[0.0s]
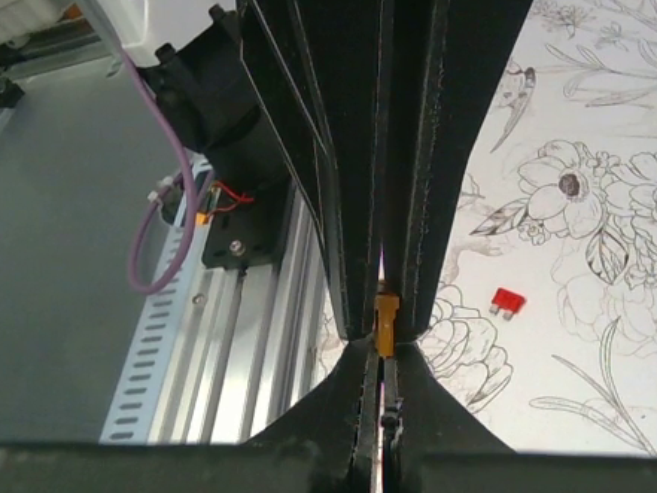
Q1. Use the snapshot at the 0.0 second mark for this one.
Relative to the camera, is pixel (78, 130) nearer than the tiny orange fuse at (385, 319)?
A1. No

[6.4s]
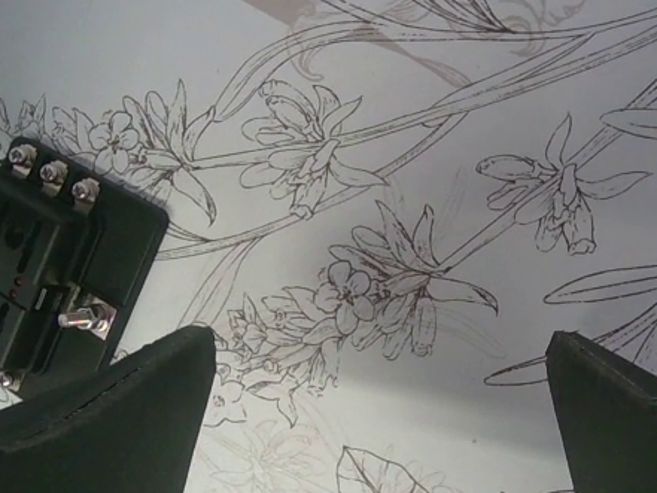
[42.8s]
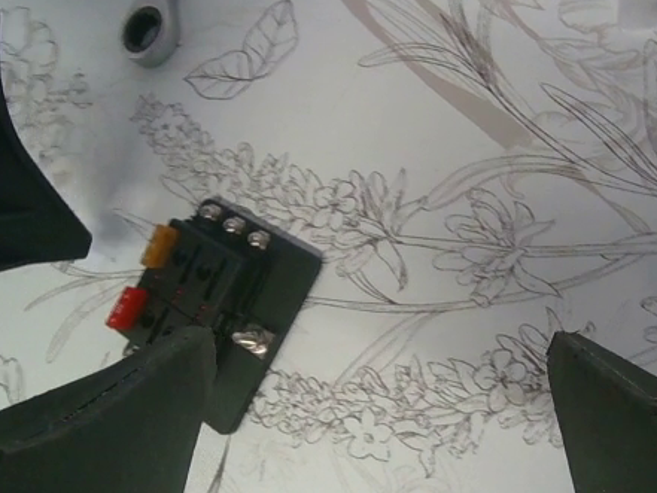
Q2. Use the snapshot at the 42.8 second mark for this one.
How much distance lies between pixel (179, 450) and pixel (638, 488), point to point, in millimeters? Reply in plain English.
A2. approx 91 mm

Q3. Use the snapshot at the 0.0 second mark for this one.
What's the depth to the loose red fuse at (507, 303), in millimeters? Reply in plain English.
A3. That's 380 mm.

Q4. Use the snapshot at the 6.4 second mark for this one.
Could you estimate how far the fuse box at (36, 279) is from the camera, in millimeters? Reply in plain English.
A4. Its depth is about 200 mm.

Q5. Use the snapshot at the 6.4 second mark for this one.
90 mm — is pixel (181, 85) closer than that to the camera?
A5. No

